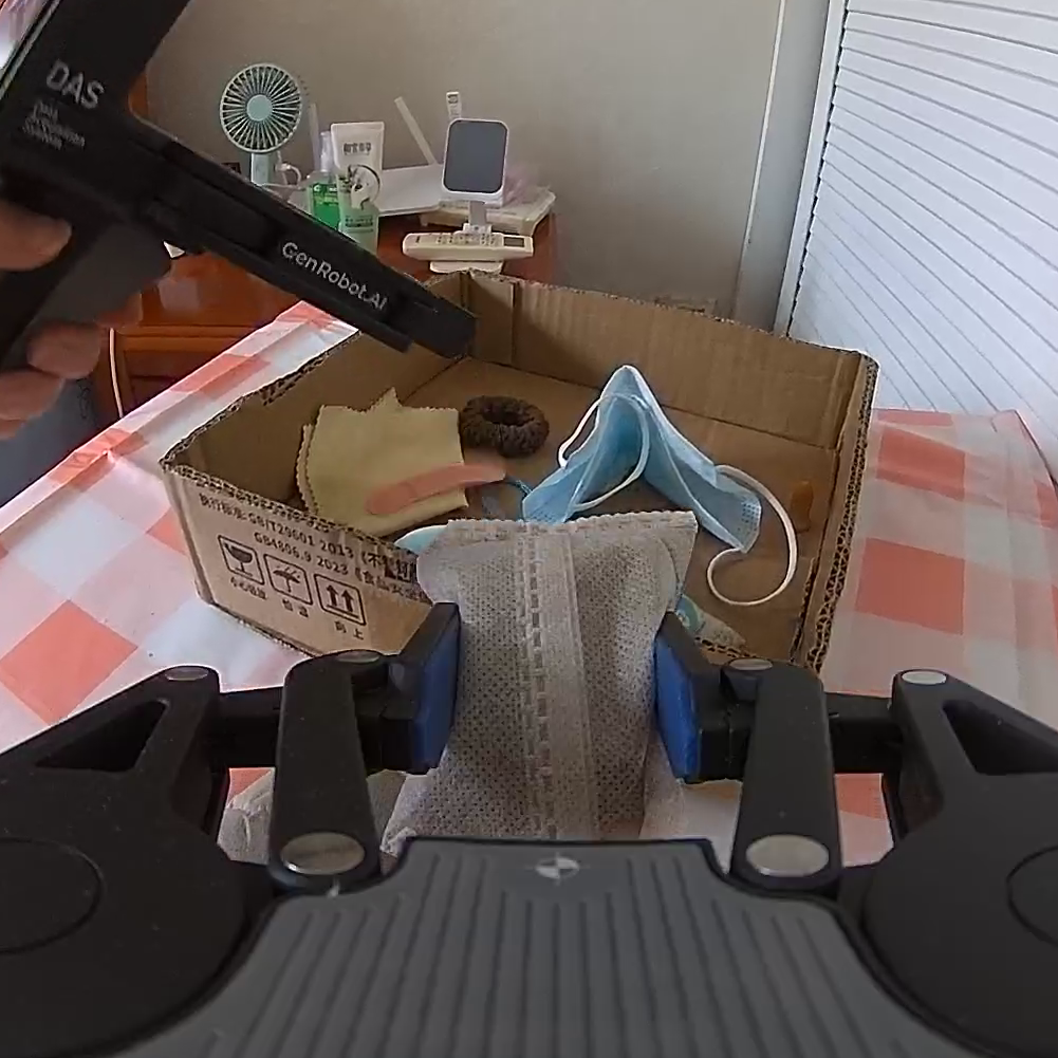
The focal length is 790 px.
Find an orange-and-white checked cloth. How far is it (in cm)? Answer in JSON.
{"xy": [69, 594], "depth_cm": 31.2}
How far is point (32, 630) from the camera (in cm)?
29.0
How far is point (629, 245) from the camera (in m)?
1.058
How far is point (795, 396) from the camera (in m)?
0.425
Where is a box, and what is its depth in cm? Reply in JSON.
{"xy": [774, 408], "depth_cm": 43.2}
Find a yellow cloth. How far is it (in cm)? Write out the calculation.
Position in the image: (357, 450)
Edge pixels: (302, 473), (461, 454)
Span in pixels = sqrt((461 - 302)^2 + (473 - 454)^2) = 160 px
Actual span: about 7.8 cm
Distance from the camera = focal length * actual span / span in pixels = 790 * 7.8 / 160 = 38.5 cm
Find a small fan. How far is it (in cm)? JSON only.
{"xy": [263, 107], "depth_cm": 75.7}
